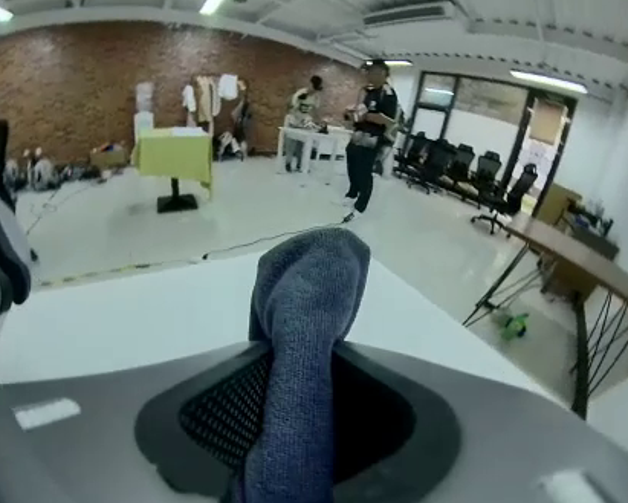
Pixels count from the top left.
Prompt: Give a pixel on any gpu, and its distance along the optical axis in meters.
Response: I can't tell, because I don't see any gpu.

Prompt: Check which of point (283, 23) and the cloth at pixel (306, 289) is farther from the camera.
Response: Point (283, 23), by depth.

